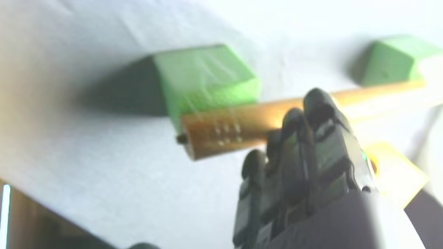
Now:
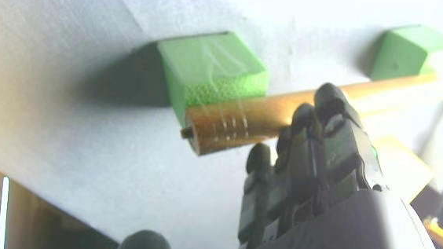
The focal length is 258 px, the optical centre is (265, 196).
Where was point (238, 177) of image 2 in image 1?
[233, 183]
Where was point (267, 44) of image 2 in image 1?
[259, 55]
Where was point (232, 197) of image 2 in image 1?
[229, 203]
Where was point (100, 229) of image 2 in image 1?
[99, 236]
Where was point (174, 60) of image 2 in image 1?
[169, 72]
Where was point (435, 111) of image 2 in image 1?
[428, 116]
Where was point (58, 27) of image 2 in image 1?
[59, 42]
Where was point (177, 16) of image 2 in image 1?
[173, 31]
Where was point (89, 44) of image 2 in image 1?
[88, 58]
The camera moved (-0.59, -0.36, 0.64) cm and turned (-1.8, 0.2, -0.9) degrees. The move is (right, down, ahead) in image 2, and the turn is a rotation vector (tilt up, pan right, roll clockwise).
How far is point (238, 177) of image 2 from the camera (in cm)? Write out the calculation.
In image 1: (233, 183)
Lens distortion: small
With the camera's turn undone = (233, 183) rotated by (1.8, -0.2, 0.9) degrees = (232, 174)
Shift in x = 232 - 238 = -6 px, too small to triangulate
Depth by eye ≈ 35.0 cm
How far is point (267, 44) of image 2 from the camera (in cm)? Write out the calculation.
In image 1: (259, 55)
Lens distortion: small
With the camera's turn undone = (259, 55) rotated by (1.8, -0.2, 0.9) degrees = (260, 44)
Shift in x = 260 - 267 = -7 px, too small to triangulate
Depth by eye ≈ 23.2 cm
